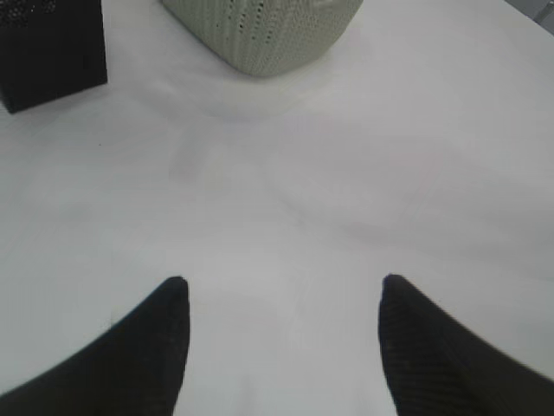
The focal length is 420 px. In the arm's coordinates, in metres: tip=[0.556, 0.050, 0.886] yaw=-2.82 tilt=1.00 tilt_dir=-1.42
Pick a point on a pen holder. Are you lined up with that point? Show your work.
Pen holder: pixel (51, 48)
Going straight down, the gripper lands at: (217, 391)
Offset right in the picture ~ -0.130 m
Offset up in the picture ~ 0.187 m
Picture right, in the arm's axes = (cos(yaw), sin(yaw)) = (cos(-2.82), sin(-2.82)) = (-0.949, -0.316)
Picture up, in the arm's axes = (-sin(yaw), cos(yaw)) = (0.316, -0.949)
Move = offset right * picture right + offset up * picture up = -0.130 * (-0.949, -0.316) + 0.187 * (0.316, -0.949) = (0.182, -0.136) m
Goal = tip + move = (0.556, 0.050) + (0.182, -0.136) = (0.738, -0.086) m
Length of the move = sqrt(0.182**2 + (-0.136)**2) = 0.227 m
Lined up (within 0.02 m)? 0.227 >= 0.02, so no
